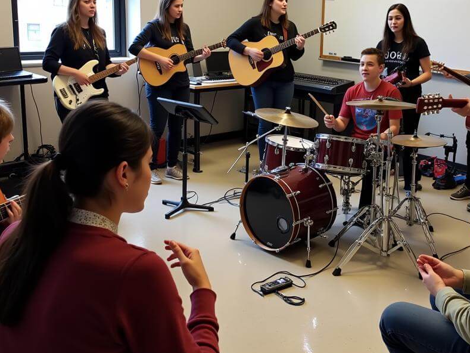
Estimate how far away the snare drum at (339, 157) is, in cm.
339.8
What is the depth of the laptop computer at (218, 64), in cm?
606.6
